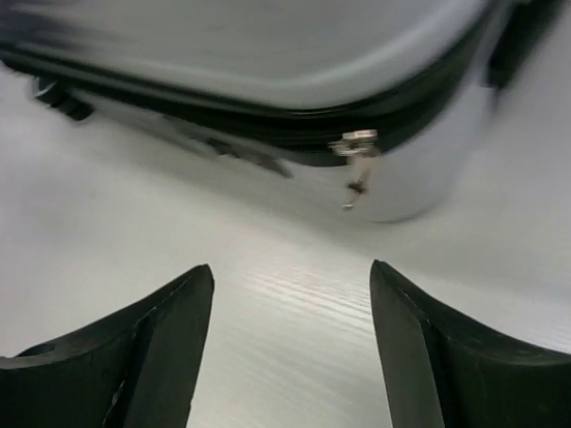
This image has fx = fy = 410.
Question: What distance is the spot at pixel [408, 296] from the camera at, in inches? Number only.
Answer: 4.2

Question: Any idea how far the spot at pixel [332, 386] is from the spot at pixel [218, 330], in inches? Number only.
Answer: 3.7

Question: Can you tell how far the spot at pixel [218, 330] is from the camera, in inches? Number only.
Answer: 11.6

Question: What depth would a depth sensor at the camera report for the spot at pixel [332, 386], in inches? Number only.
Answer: 9.6

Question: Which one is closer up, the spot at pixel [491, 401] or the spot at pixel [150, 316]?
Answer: spot at pixel [491, 401]

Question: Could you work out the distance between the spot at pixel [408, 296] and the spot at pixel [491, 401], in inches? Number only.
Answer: 2.1

